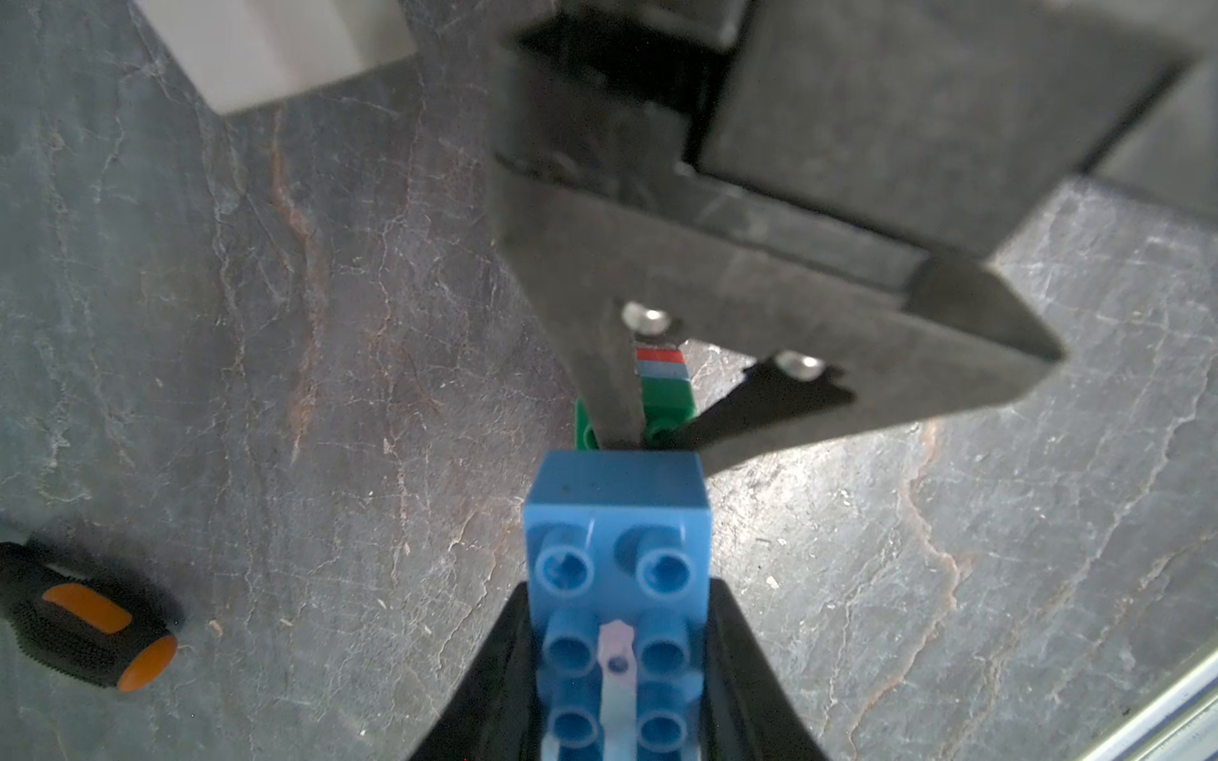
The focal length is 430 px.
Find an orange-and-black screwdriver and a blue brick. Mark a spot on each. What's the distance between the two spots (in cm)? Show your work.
Orange-and-black screwdriver: at (129, 643), depth ≈ 19.4 cm
Blue brick: at (615, 508), depth ≈ 7.2 cm
Difference across the image ≈ 24.1 cm
Depth difference = 19.4 - 7.2 = 12.2 cm
Total distance = √(difference across the image² + depth difference²) = √(24.1² + 12.2²) = 27.0 cm
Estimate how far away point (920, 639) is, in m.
0.185
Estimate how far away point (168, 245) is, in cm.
17.1
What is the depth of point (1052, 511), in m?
0.167
